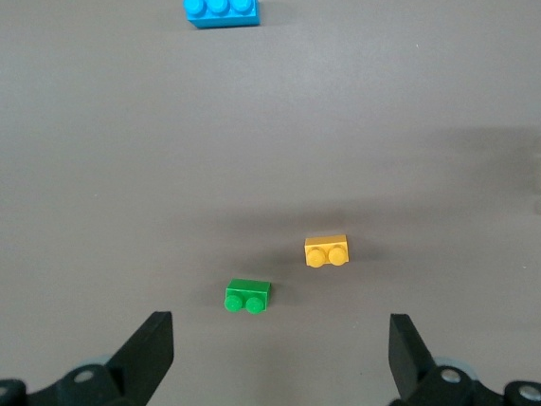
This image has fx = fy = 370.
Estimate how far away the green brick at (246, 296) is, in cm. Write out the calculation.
Physical span: about 6.3 cm
Edges: (225, 294), (268, 298)
Span in the image = sqrt((268 - 225)^2 + (298 - 294)^2) = 43 px
Depth = focal length * physical span / span in the image = 370 * 6.3 / 43 = 54.2 cm
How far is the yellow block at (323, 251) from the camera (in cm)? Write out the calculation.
Physical span: about 6.0 cm
Edges: (305, 253), (346, 249)
Span in the image = sqrt((346 - 305)^2 + (253 - 249)^2) = 41 px
Depth = focal length * physical span / span in the image = 370 * 6.0 / 41 = 54.1 cm
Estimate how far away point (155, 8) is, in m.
0.51
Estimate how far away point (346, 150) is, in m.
0.54
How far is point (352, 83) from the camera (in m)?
0.53
